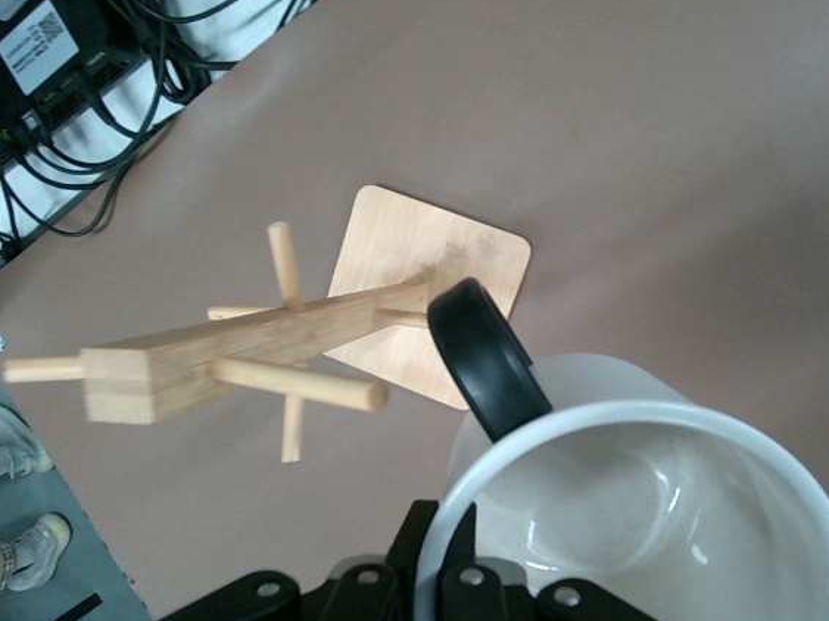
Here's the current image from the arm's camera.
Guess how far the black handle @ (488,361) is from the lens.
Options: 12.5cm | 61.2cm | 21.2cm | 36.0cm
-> 12.5cm
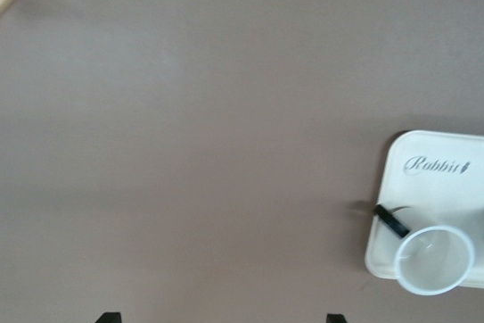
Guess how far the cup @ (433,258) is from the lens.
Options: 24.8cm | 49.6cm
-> 49.6cm
